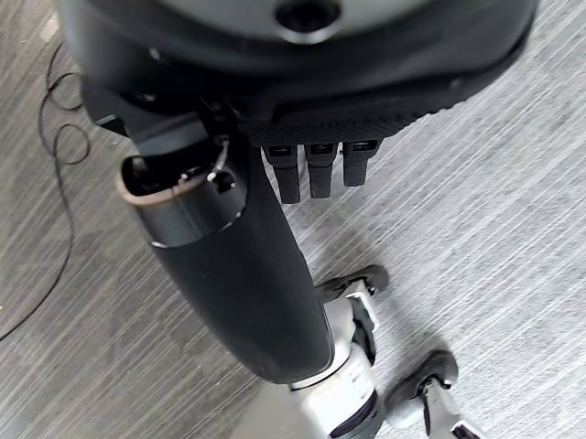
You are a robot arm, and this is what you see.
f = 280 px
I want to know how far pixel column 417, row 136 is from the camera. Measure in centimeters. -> about 54.7 centimeters
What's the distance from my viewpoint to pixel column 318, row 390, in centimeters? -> about 24.5 centimeters
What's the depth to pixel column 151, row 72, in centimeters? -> about 4.7 centimeters
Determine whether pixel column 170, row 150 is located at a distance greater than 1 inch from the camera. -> yep
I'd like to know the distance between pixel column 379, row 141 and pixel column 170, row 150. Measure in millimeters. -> about 80 millimeters
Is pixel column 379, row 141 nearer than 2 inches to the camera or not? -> nope
